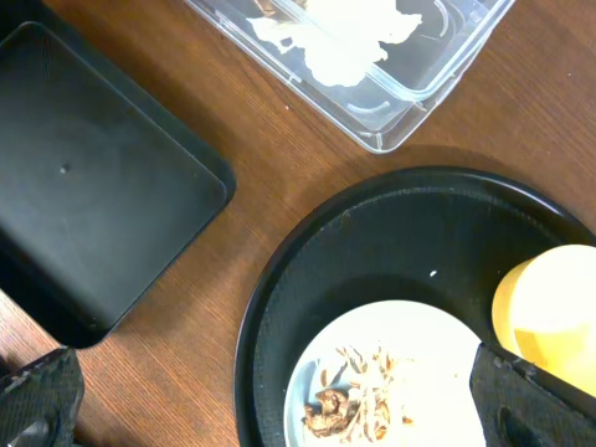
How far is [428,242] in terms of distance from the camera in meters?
0.370

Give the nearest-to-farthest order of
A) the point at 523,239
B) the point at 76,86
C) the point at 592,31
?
1. the point at 76,86
2. the point at 523,239
3. the point at 592,31

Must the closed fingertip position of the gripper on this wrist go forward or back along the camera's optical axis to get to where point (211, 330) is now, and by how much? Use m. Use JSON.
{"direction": "forward", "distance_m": 0.246}

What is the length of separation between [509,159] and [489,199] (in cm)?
4.9

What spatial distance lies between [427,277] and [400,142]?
0.412 feet

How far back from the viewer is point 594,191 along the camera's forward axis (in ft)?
1.313

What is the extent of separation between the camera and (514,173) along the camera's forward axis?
0.393 meters

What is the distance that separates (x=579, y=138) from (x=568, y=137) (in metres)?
0.012

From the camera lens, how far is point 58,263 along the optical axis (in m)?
0.331

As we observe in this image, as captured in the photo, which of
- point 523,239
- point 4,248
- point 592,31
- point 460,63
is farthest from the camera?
point 592,31

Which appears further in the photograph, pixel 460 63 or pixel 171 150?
pixel 171 150

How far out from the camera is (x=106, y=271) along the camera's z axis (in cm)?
33.5

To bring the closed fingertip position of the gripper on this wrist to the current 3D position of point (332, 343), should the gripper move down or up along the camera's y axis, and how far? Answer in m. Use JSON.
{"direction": "down", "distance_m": 0.067}

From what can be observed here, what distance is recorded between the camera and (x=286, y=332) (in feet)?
1.133

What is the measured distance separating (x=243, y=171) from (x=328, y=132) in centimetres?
8.7

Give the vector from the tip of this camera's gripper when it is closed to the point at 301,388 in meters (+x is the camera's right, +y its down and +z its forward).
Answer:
(0.007, 0.102, 0.237)

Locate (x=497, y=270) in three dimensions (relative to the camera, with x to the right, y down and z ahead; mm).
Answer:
(181, 43, 374)

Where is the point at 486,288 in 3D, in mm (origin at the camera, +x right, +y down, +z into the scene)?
(170, 59, 371)

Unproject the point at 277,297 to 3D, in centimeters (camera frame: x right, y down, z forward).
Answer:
(-1.8, 6.4, 34.8)

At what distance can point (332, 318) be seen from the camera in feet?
1.154

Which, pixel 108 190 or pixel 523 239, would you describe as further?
pixel 523 239

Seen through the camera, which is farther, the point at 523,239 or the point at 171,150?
the point at 523,239

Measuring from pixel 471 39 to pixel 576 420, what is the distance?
294 mm

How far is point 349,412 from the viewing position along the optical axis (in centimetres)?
33.1

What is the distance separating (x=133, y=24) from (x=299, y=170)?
0.685 ft

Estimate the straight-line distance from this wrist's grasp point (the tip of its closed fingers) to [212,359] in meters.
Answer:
0.265

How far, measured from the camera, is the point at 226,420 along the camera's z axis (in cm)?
33.2
